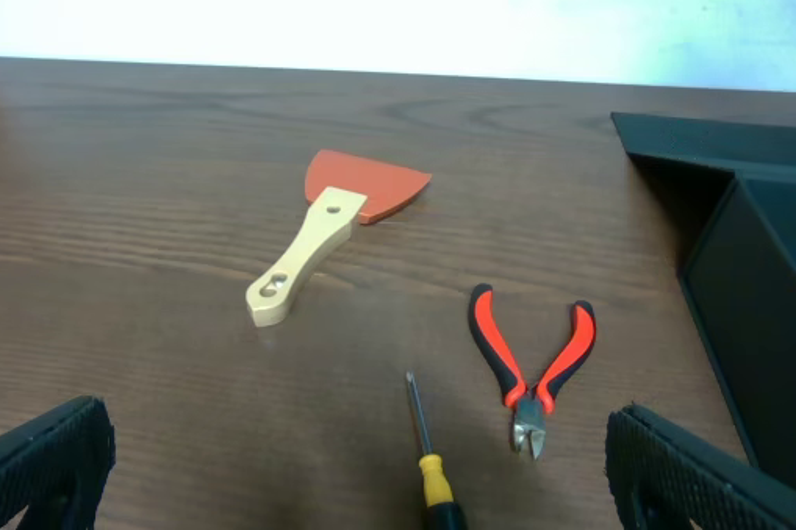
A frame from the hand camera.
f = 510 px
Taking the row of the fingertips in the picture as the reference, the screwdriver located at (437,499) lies below it.
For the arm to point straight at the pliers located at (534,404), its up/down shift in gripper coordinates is 108 mm down.
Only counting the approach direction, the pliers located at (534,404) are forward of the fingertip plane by 123 mm.
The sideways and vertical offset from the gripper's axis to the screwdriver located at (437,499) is 33 mm right and 118 mm down.
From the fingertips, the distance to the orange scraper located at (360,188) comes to 302 mm.
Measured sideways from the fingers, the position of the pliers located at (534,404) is 87 mm right.
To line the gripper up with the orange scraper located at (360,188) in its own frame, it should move 1 mm left and 56 mm down.
